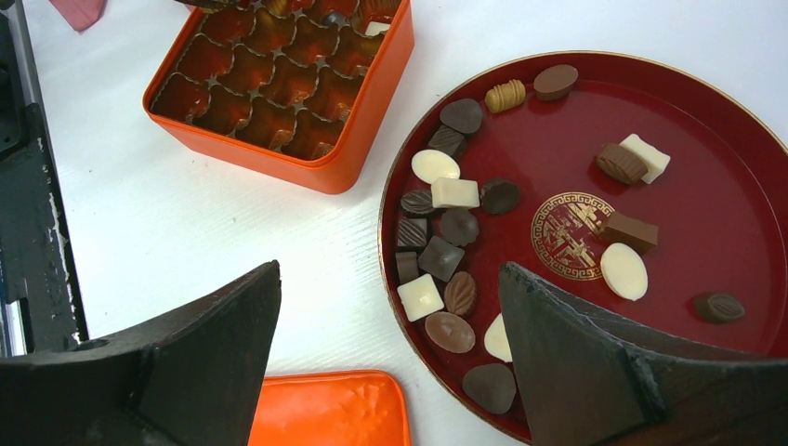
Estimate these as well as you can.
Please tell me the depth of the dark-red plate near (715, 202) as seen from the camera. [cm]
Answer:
30.0 cm.
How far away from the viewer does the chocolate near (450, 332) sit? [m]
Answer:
0.281 m.
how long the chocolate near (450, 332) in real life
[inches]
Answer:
1.4 in.
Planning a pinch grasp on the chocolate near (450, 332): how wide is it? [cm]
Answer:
2.4 cm.
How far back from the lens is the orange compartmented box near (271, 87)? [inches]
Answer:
13.6 in.
